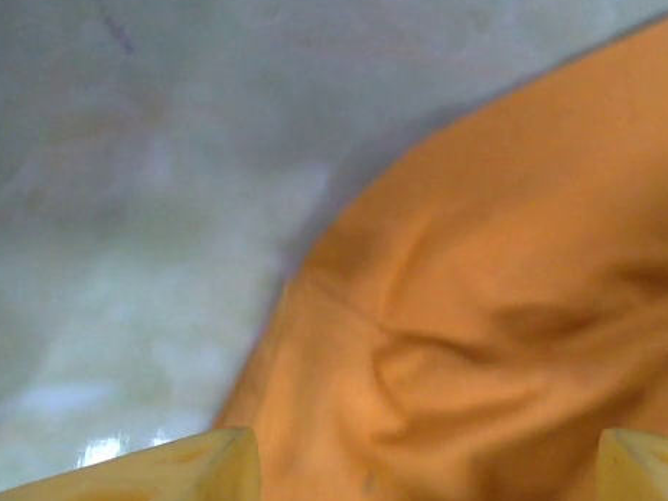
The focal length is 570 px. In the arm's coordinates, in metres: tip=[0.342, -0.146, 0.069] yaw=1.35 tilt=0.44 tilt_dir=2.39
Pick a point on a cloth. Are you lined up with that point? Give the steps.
Cloth: at (636, 244)
Where the gripper would land: (381, 333)
Gap right in the image ~ 0.072 m
Gap up in the image ~ 0.021 m
Image right, in the arm's axes = (cos(yaw), sin(yaw)) = (cos(1.35), sin(1.35)) = (0.219, 0.976)
Image up, in the arm's axes = (-sin(yaw), cos(yaw)) = (-0.976, 0.219)
Move = gap right * image right + gap up * image up = 0.072 * (0.219, 0.976) + 0.021 * (-0.976, 0.219) = (-0.005, 0.075) m
New position = tip + move = (0.342, -0.146) + (-0.005, 0.075) = (0.337, -0.071) m
Length of the move = sqrt((-0.005)**2 + 0.075**2) = 0.075 m
Lined up (within 0.02 m)? 0.075 >= 0.02, so no
